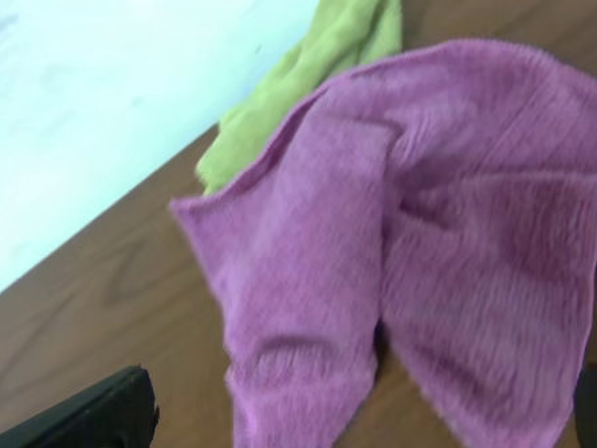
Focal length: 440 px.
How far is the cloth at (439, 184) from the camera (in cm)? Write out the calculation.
Real size ≈ 16.9 cm
Opposite edges: (439, 46), (441, 416)
Size in pixels = sqrt((441 - 439)^2 + (416 - 46)^2) = 370 px
Distance from the camera = focal length * real size / size in pixels = 440 * 16.9 / 370 = 20.1 cm
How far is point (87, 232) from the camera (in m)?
0.363
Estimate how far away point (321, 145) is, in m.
0.191
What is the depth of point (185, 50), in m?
0.309
